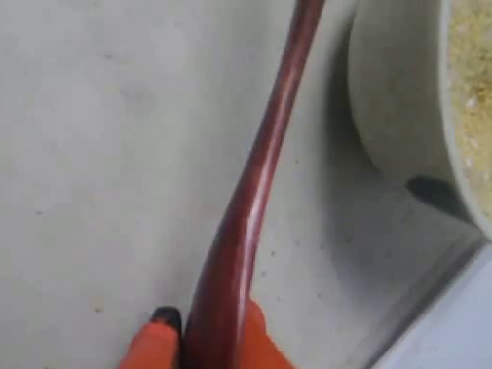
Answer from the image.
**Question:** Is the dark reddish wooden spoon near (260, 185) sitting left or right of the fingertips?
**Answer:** right

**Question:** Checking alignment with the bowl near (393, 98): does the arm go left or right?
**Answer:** right

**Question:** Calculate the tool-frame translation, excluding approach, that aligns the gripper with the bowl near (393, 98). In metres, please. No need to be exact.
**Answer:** 0.05 m right, then 0.06 m up

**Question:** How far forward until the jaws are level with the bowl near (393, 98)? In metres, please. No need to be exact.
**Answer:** 0.04 m

